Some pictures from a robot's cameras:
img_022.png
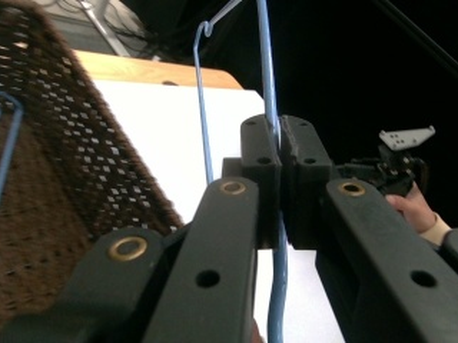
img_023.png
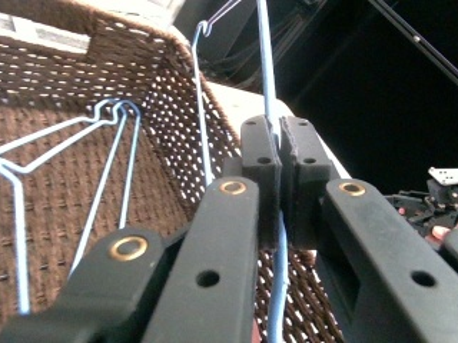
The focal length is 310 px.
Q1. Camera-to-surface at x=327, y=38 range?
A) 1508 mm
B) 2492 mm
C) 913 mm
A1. A) 1508 mm

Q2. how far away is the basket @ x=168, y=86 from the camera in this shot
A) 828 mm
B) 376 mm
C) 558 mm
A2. B) 376 mm

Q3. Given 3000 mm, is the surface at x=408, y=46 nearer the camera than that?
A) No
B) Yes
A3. B) Yes

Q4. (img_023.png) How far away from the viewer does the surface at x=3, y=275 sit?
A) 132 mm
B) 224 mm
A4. B) 224 mm

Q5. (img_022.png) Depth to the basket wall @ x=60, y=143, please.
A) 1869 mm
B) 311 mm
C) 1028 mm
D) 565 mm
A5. B) 311 mm

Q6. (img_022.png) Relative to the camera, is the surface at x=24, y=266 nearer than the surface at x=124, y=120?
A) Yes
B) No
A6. A) Yes

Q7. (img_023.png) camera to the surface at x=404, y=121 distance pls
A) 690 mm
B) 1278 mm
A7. B) 1278 mm

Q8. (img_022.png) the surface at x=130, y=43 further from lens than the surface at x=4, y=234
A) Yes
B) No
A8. A) Yes

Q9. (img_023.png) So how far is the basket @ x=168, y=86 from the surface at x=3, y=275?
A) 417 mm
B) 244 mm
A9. B) 244 mm

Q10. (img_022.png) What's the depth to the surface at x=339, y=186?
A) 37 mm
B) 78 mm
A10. B) 78 mm

